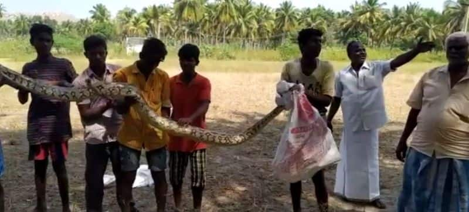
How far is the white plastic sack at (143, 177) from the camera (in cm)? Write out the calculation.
Edge pixels: (143, 164), (143, 186)
Physical size: about 29.9 cm
Size in the image = 186 - 164 = 22 px
Focal length: about 480 px
Depth = focal length * physical size / size in the image = 480 * 29.9 / 22 = 652.4 cm
